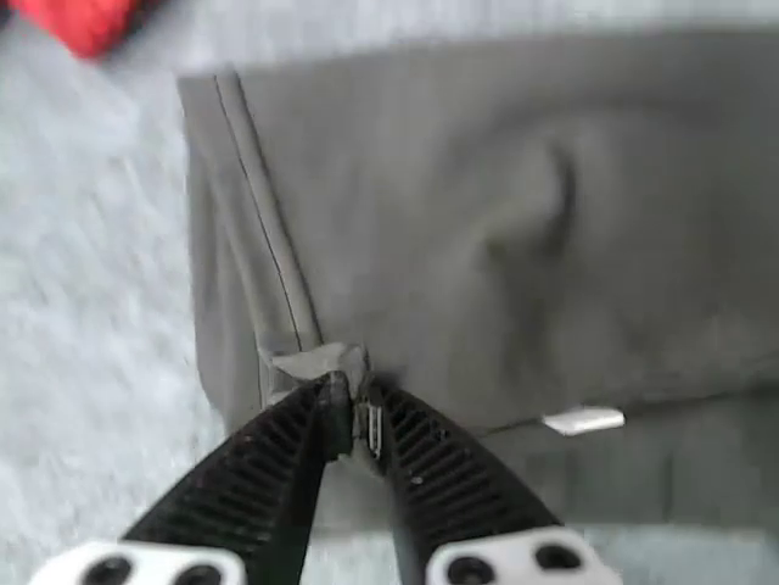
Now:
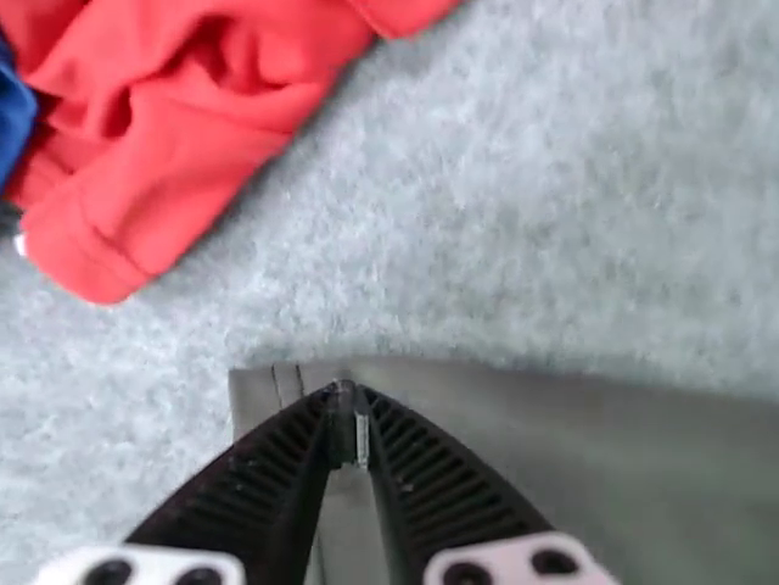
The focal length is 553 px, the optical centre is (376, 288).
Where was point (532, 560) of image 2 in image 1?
on the gripper
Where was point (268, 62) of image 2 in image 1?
out of view
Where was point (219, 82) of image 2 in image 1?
out of view
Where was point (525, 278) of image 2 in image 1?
out of view
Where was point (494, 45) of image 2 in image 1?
out of view
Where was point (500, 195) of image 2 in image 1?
out of view
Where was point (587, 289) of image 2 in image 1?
out of view
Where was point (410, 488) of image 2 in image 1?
on the gripper
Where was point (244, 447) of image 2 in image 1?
on the gripper
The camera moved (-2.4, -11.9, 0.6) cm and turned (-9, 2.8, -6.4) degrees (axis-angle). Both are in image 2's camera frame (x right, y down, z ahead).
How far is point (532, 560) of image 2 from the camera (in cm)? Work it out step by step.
Same point in image 1: it moves with the camera, so can't triangulate
Depth by eye ~ 7.3 cm
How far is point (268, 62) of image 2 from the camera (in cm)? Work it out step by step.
Same point in image 1: out of view, so can't triangulate
Depth by eye ~ 11.7 cm
